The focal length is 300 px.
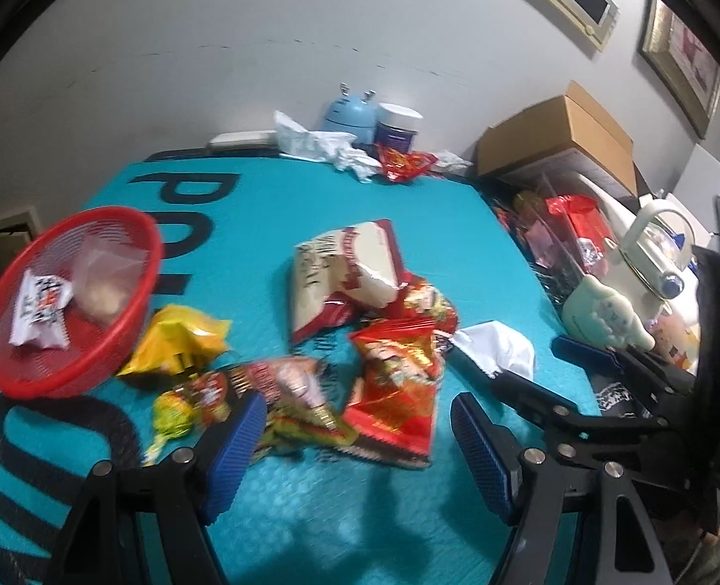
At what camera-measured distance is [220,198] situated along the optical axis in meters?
0.320

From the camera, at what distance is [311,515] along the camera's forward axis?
0.430ft

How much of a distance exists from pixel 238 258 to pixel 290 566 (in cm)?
24.1

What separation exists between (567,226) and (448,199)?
0.180m

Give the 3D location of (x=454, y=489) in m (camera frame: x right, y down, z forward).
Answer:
(0.060, 0.122, 0.154)

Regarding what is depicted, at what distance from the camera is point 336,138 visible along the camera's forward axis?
1.339ft

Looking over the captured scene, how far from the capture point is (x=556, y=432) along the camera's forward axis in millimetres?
104

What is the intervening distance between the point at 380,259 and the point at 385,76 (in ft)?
1.304

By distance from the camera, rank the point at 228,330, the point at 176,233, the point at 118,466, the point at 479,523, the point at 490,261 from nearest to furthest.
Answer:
the point at 118,466 < the point at 479,523 < the point at 228,330 < the point at 176,233 < the point at 490,261

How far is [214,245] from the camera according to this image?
10.32 inches

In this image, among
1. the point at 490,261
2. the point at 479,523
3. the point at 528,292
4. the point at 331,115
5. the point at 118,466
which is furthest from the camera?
the point at 331,115

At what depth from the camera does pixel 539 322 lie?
0.887 feet

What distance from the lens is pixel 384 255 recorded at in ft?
0.722

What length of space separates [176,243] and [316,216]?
0.151m

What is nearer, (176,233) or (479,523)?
(479,523)

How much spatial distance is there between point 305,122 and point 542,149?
0.385 meters

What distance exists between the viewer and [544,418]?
4.53 inches

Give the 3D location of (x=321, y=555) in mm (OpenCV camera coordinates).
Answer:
(-20, 139, 115)

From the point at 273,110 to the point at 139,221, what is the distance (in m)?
0.358

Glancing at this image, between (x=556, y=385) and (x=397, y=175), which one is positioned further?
(x=397, y=175)

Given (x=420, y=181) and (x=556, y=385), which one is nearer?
(x=556, y=385)

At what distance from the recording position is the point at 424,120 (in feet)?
1.572

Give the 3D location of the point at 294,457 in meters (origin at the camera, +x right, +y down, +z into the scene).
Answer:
(-0.038, 0.094, 0.153)
